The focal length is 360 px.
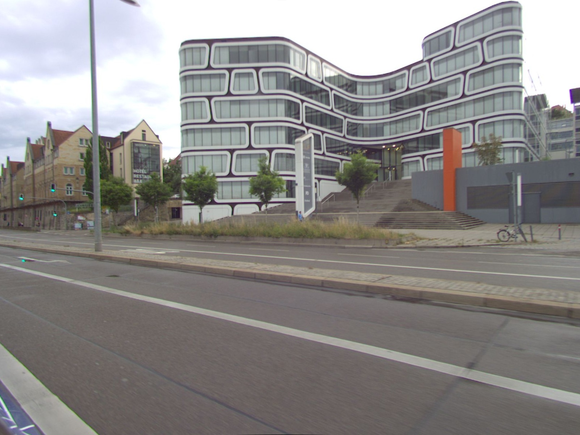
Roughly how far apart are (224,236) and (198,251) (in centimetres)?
809

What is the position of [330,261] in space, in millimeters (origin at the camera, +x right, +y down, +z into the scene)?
(1589, 1673, 14155)

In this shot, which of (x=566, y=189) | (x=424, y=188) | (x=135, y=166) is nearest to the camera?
(x=566, y=189)

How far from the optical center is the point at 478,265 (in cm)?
1258

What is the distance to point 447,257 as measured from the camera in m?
15.7

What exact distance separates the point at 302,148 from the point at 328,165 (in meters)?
19.1

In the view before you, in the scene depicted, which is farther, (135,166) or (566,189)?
(135,166)

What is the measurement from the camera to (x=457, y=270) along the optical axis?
425 inches

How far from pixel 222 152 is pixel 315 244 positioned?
97.9 ft

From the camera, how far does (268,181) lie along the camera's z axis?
2671 centimetres

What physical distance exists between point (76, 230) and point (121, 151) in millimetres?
18758

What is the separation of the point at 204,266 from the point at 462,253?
11982 mm

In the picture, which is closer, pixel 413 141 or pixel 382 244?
pixel 382 244

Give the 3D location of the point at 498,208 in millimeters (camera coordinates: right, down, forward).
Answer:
(20019, -799, 35098)

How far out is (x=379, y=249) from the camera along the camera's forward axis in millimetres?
19899

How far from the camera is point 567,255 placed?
49.2 feet

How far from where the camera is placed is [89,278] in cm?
1018

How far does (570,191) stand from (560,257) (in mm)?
22370

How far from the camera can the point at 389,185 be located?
56.1 metres

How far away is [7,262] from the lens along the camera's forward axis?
15250 mm

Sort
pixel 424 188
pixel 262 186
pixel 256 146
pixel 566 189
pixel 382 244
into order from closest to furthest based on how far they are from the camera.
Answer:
1. pixel 382 244
2. pixel 262 186
3. pixel 566 189
4. pixel 424 188
5. pixel 256 146

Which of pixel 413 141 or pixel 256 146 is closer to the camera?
pixel 256 146

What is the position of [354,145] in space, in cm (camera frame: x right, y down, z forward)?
(1104, -1203, 6212)
